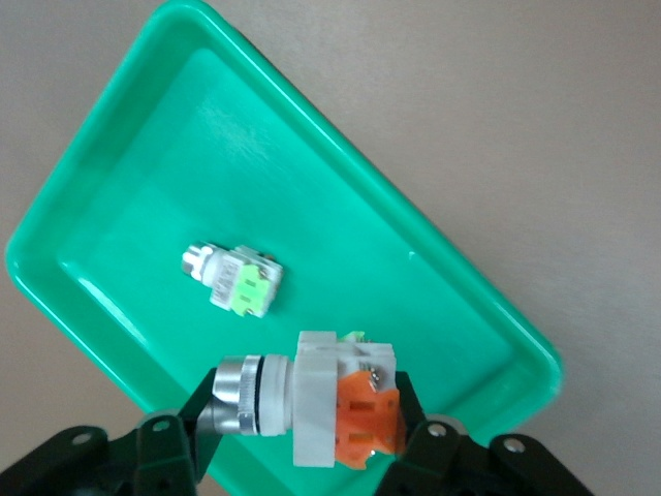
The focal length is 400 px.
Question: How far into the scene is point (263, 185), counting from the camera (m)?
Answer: 0.277 metres

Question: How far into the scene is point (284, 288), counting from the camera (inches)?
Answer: 11.5 inches

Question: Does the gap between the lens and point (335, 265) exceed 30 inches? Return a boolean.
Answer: false

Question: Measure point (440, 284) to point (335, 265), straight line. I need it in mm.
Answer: 72 millimetres

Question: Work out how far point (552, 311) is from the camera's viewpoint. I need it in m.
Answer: 0.258 metres

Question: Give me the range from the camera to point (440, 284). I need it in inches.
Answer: 10.5 inches

